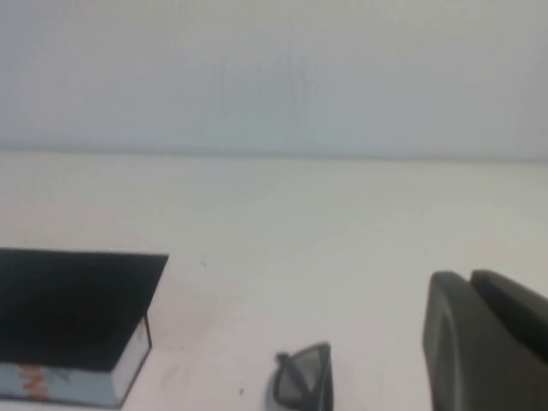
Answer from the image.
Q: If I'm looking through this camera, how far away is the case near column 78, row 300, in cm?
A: 40.1 centimetres
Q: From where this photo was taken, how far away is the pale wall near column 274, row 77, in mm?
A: 732 millimetres
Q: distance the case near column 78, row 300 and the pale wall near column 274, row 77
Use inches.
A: 17.6 inches
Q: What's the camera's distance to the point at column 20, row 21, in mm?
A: 730 millimetres
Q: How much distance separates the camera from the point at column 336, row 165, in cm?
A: 74.4 centimetres
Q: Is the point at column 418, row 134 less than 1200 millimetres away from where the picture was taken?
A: Yes
